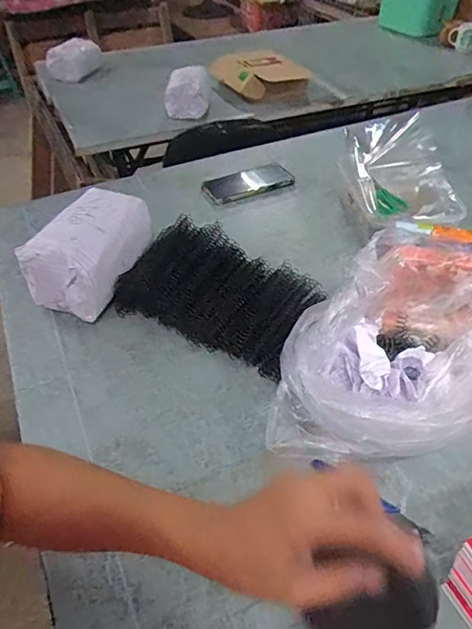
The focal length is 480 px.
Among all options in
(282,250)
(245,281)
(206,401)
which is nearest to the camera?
(206,401)

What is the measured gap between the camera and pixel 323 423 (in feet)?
1.53

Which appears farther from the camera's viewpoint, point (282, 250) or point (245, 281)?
point (282, 250)

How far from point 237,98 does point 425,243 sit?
134.1 cm

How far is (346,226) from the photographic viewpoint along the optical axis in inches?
31.42

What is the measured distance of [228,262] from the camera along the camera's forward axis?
697mm

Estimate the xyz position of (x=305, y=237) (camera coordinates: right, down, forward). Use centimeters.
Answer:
(12.1, -13.5, 82.8)

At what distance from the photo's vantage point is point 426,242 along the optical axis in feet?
1.94

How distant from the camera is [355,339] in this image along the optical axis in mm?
547

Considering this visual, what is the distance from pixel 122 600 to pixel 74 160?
1588mm

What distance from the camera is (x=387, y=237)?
0.59 meters

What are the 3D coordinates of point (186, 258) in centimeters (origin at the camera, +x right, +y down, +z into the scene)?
(-7.4, -8.4, 71.0)

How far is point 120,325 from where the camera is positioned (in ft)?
2.23

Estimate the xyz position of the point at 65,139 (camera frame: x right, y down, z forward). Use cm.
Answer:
(-56.8, -58.4, 158.4)

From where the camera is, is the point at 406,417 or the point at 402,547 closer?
the point at 402,547

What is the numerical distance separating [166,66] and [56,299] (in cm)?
182.4

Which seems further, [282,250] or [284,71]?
[284,71]

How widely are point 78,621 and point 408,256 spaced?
51.2cm

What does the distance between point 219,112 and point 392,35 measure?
131.0cm

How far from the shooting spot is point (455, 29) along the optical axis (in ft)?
6.97

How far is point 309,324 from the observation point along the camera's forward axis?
23.04 inches

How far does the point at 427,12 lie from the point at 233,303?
7.999 feet

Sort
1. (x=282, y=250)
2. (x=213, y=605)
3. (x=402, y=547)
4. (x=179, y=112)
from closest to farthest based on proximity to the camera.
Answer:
(x=402, y=547) < (x=213, y=605) < (x=282, y=250) < (x=179, y=112)
